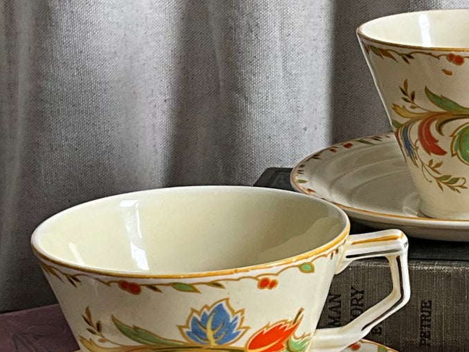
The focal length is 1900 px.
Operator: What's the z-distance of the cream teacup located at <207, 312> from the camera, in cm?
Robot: 57.6 centimeters
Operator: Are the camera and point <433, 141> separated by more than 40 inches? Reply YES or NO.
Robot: NO
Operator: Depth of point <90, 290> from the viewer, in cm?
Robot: 57.5 centimeters
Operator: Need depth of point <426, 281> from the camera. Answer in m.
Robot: 0.707 meters
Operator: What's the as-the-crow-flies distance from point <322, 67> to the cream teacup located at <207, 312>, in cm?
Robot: 35.9 centimeters
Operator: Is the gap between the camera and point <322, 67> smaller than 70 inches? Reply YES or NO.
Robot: YES
